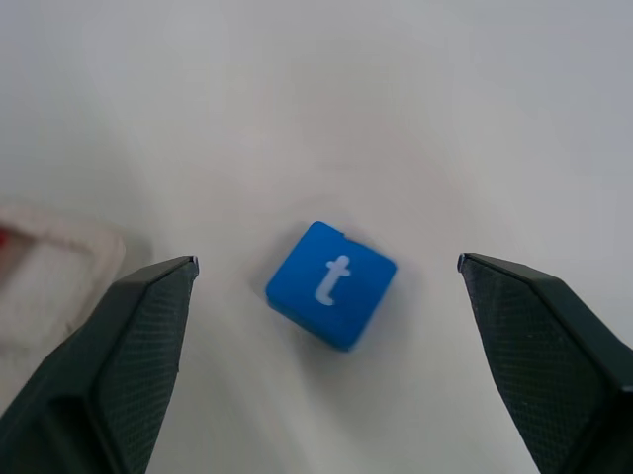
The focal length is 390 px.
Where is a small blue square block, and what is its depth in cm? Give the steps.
Location: (330, 283)
Edge pixels: (287, 258), (373, 310)
Span in the image = √((373 − 287)² + (310 − 258)²) = 100 px
Physical span ≈ 3.2 cm
Depth = focal length × physical span ÷ span in the image = 390 × 3.2 ÷ 100 = 12.5 cm
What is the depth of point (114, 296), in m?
0.07
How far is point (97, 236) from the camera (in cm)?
13.2
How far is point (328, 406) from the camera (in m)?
0.12
